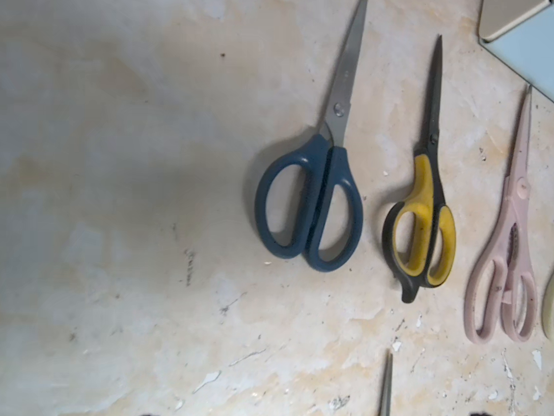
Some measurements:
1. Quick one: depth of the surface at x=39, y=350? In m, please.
It's about 0.148 metres away.
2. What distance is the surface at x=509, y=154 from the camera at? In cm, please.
25.6 centimetres or so.
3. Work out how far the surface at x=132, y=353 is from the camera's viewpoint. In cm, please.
Estimated at 15.8 centimetres.
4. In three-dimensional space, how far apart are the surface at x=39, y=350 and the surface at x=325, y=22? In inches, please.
My estimate is 8.5 inches.
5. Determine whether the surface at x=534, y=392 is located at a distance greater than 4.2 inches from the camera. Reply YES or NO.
YES
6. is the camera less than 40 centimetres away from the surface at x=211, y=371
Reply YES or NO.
YES
